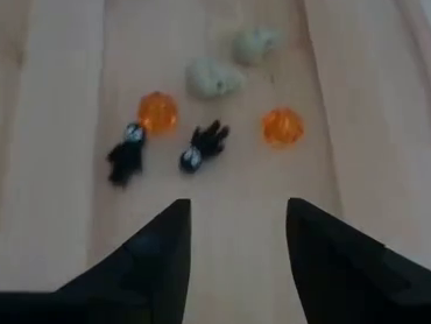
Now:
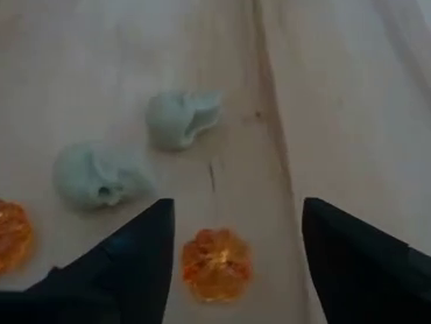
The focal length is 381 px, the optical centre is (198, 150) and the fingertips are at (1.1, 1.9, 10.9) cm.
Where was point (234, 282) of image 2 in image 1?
[293, 135]
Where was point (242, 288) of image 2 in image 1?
[298, 137]
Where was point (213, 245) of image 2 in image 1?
[280, 117]
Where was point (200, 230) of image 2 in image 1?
[272, 109]
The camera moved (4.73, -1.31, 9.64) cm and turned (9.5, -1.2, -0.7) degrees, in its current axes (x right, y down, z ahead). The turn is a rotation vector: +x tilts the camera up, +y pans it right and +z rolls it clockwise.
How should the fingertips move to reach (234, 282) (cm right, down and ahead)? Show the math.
Match in image 1: (293, 135)
Lens distortion: small
Corrected for the turn = (293, 135) rotated by (-9.5, 1.2, 0.7) degrees = (302, 200)
Disparity in y = 200 - 282 = -82 px
Pixels from centre = 200 - 150 = 50 px
Depth = (focal length · move down - pixels from centre · move ahead) / disparity = (381 · (-1.31) - 50 · 9.64) / (-82) = (-499.11 - 482) / (-82) = -981.11 / (-82) = 12.0 cm
Right of the camera = (x - centre x) · depth / focal length = (234 - 198) · 12.0 / 381 = 1.1 cm
Down from the camera = (y - centre y) · depth / focal length = (282 - 150) · 12.0 / 381 = 4.2 cm
Offset = (right, down, depth) - fingertips = (1.1, 4.2, 12.0) - (1.1, 1.9, 10.9) = (0.0, 2.3, 1.1) cm
Between the fingers? no
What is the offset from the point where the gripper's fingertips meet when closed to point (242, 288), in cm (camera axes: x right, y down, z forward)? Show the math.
Match in image 1: (298, 137)
Lens distortion: small
Corrected for the turn = (298, 137) rotated by (-9.5, 1.2, 0.7) degrees = (307, 202)
Disparity in y = 202 - 288 = -86 px
Pixels from centre = 202 - 150 = 52 px
Depth = (focal length · move down - pixels from centre · move ahead) / disparity = (381 · (-1.31) - 52 · 9.64) / (-86) = (-499.11 - 501.28) / (-86) = -1000.39 / (-86) = 11.6 cm
Right of the camera = (x - centre x) · depth / focal length = (242 - 198) · 11.6 / 381 = 1.3 cm
Down from the camera = (y - centre y) · depth / focal length = (288 - 150) · 11.6 / 381 = 4.2 cm
Offset = (right, down, depth) - fingertips = (1.3, 4.2, 11.6) - (1.1, 1.9, 10.9) = (0.2, 2.3, 0.7) cm
Between the fingers? no
